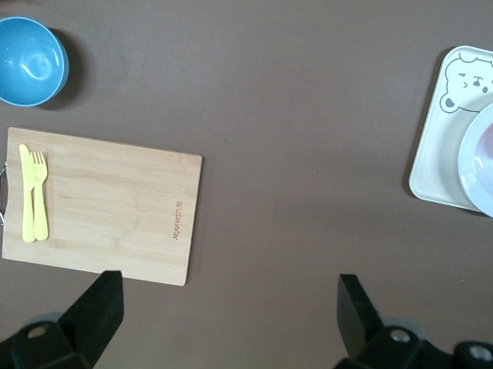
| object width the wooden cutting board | 324 millimeters |
